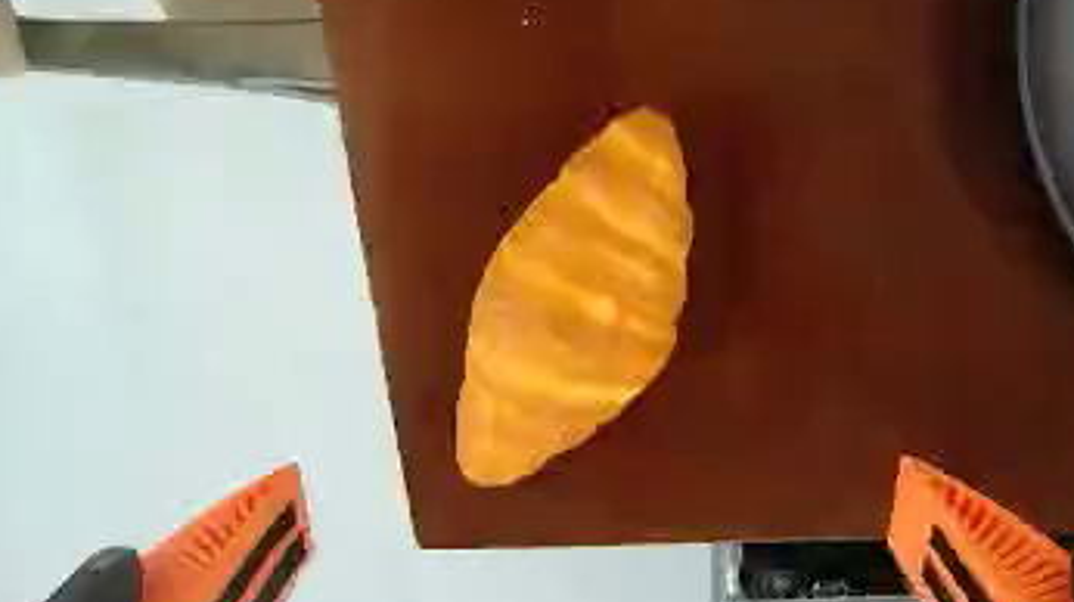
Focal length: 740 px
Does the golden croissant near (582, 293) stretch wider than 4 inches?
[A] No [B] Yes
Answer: A
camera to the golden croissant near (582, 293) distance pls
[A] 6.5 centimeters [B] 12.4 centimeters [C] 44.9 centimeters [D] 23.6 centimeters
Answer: D
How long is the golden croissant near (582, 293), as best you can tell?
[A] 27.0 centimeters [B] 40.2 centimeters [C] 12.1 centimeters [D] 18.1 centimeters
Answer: C
